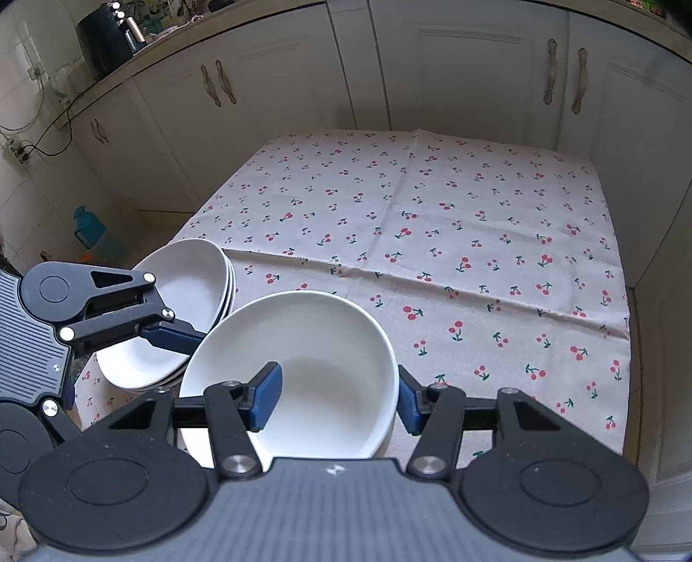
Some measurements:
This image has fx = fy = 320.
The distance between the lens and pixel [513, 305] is 0.245 meters.
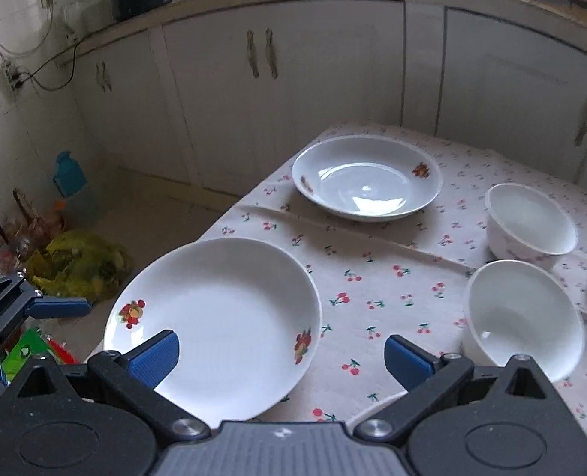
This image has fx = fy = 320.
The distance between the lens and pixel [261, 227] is 0.356 meters.
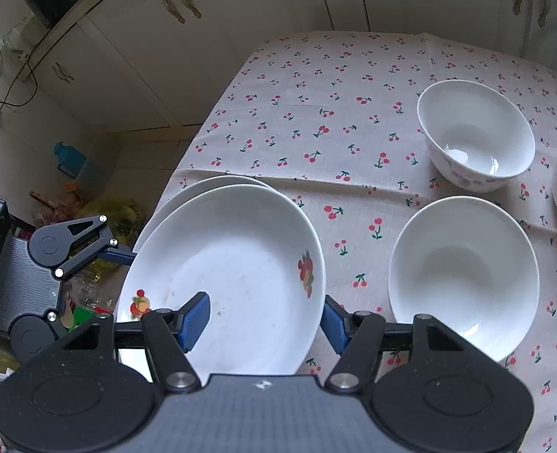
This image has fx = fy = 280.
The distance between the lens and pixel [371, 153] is 0.252 meters.
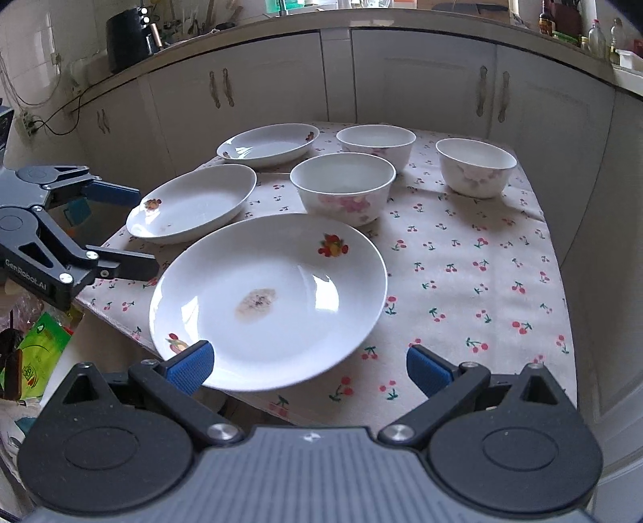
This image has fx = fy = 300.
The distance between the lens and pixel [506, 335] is 0.187 meters.
